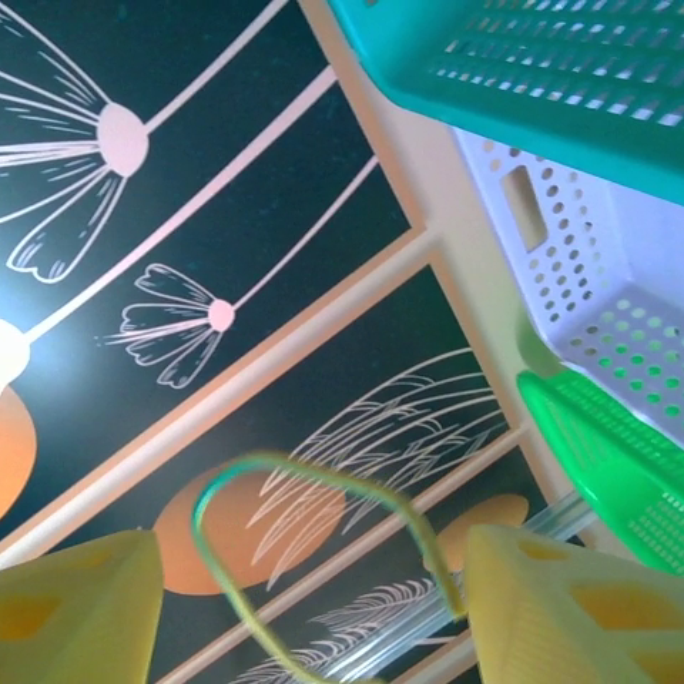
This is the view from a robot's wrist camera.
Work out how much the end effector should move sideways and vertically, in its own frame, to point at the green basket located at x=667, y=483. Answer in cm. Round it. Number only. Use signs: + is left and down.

[-25, 18]

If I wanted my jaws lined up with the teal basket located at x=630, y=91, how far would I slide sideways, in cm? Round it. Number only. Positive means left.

-11

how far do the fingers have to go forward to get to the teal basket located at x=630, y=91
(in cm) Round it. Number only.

14

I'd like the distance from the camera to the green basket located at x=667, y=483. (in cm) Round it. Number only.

38

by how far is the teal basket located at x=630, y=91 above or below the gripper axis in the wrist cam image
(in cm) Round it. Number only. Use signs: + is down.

-7

